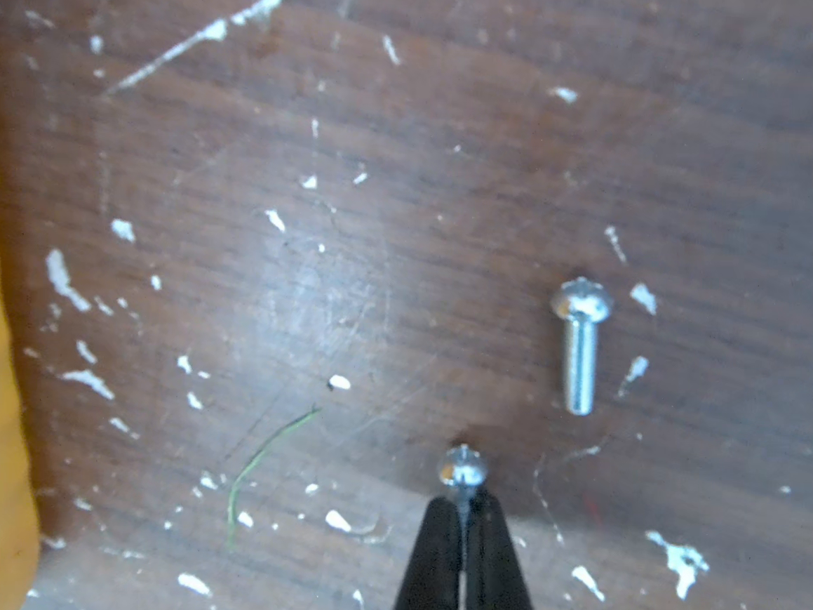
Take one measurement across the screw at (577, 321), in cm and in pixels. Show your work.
Physical size ≈ 2.1 cm
Endpoints: (564, 391), (586, 278)
Size in pixels = √((586 − 564)² + (391 − 278)²) = 115 px
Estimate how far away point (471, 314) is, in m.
0.087
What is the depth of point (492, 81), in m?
0.074
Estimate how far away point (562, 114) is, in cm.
7.4
